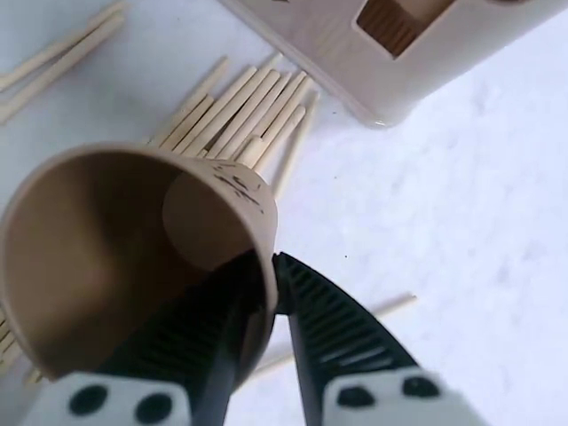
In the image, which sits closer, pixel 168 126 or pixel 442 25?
pixel 442 25

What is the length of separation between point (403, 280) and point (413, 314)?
1.9 centimetres

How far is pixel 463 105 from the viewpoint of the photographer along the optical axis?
0.724 feet

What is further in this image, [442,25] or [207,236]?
[207,236]

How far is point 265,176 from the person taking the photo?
20.2cm

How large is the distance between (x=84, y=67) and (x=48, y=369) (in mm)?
142

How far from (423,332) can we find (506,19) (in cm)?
15.3

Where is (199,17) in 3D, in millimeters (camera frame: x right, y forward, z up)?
(-47, 200, 98)

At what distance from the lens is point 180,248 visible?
0.183m

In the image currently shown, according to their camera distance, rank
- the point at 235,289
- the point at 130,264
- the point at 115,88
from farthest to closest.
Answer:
1. the point at 115,88
2. the point at 130,264
3. the point at 235,289

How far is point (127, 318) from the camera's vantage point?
141mm

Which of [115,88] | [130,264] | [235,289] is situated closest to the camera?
[235,289]

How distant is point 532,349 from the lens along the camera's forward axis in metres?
0.220

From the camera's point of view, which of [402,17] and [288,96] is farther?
[288,96]

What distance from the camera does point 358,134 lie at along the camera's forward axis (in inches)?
8.28

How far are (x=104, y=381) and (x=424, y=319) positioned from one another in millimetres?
173

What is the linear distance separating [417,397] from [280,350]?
13.1 centimetres

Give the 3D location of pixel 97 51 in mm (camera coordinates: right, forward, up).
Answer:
(-94, 194, 78)

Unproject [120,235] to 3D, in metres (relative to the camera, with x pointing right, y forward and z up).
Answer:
(-0.066, 0.154, -0.009)

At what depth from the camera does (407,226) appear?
21.2cm

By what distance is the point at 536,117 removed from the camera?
228 millimetres

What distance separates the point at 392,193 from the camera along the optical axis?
0.695 ft

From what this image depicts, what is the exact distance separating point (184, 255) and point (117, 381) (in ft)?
0.357
